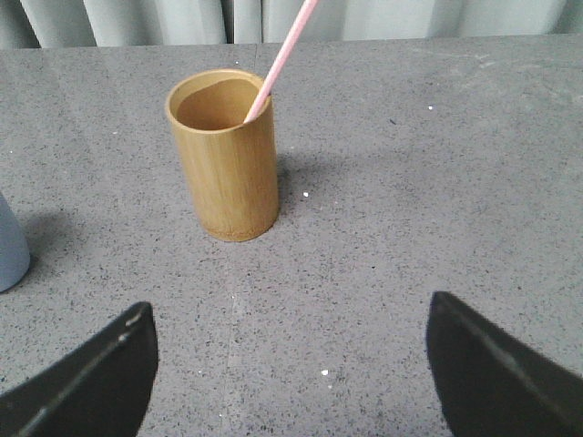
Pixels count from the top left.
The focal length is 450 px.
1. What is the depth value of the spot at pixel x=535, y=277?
15.0 in
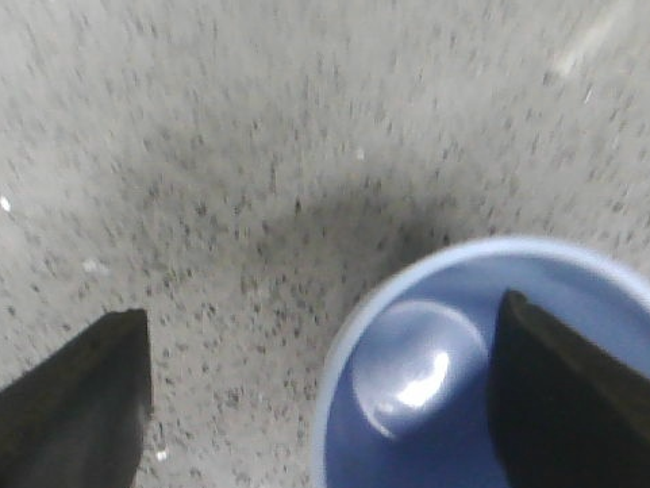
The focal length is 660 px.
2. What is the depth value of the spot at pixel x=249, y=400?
9.0 in
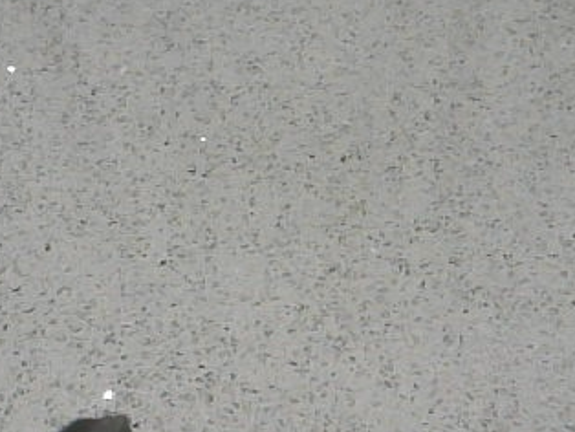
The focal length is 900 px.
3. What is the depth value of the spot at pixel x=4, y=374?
13.3 in
